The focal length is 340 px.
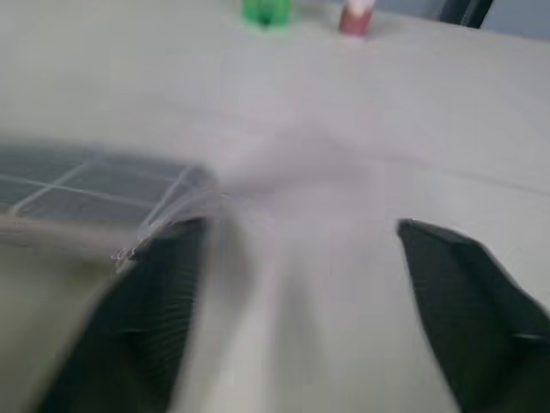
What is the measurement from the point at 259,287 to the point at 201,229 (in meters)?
0.081

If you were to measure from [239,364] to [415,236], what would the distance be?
0.311ft

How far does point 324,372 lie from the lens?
141mm

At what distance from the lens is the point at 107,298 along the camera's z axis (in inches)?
2.49

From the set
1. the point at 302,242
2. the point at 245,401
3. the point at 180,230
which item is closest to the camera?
the point at 180,230

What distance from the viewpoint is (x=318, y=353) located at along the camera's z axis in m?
0.148

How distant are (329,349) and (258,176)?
121mm

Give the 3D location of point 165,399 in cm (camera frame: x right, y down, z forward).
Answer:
(-2.1, 3.9, 6.8)

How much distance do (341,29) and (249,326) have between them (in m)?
0.410

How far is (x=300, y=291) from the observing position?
170 millimetres

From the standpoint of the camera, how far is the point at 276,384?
0.452 feet

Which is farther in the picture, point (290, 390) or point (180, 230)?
point (290, 390)

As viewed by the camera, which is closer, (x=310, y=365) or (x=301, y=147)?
(x=310, y=365)

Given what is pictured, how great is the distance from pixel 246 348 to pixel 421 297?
89 millimetres

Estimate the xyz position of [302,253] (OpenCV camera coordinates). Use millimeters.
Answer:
(17, 26, 187)

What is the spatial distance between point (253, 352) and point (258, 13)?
422 millimetres

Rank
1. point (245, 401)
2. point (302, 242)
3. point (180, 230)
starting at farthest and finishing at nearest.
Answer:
1. point (302, 242)
2. point (245, 401)
3. point (180, 230)

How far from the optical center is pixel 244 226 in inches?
7.77

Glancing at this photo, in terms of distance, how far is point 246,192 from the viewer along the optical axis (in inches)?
8.56

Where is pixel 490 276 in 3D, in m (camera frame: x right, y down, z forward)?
(0.043, 0.014, 0.066)

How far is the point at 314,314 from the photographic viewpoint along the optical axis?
0.161 metres

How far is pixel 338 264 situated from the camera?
0.594ft

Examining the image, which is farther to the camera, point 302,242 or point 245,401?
point 302,242
